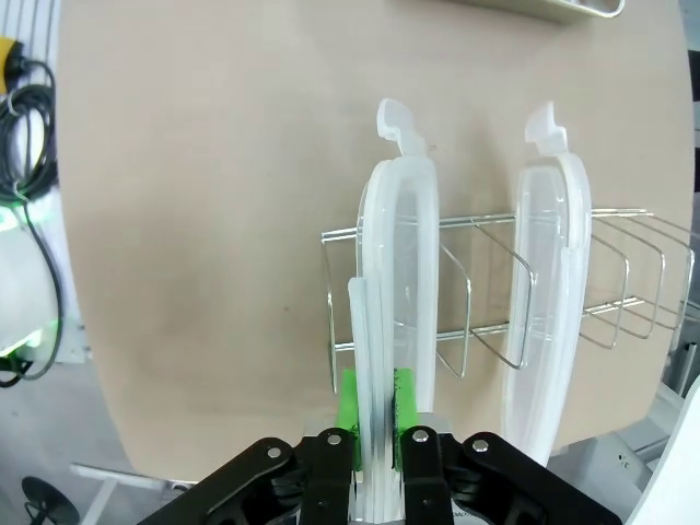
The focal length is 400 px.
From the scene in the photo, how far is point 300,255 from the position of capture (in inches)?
11.09

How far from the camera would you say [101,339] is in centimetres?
28.7

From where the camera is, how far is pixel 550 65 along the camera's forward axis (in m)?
0.256

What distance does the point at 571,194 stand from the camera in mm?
137

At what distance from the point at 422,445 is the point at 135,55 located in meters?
0.305

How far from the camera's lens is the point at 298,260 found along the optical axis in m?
0.282

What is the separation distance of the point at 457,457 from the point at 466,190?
0.724 feet

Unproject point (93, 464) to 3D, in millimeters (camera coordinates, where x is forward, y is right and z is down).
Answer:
(1384, -1168, 870)

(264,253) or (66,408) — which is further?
(66,408)

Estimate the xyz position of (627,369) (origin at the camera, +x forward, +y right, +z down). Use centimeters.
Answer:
(33.9, 29.3, 10.2)

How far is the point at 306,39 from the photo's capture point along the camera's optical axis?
0.242 meters

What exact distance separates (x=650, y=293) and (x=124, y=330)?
489mm

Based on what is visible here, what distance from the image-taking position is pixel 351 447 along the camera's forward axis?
97mm

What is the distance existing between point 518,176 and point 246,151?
202mm

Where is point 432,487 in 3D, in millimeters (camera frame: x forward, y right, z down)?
(80, 19, 49)

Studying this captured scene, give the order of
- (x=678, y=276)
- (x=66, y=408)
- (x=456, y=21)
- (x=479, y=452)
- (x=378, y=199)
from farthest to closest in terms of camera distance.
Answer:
(x=66, y=408), (x=678, y=276), (x=456, y=21), (x=378, y=199), (x=479, y=452)

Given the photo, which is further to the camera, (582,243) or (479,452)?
(582,243)

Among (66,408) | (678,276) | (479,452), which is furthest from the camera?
(66,408)

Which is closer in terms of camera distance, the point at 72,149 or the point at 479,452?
the point at 479,452

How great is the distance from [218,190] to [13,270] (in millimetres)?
308

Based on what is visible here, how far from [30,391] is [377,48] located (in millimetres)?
1896

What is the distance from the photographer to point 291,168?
265mm

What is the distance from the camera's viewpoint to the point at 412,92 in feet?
0.843
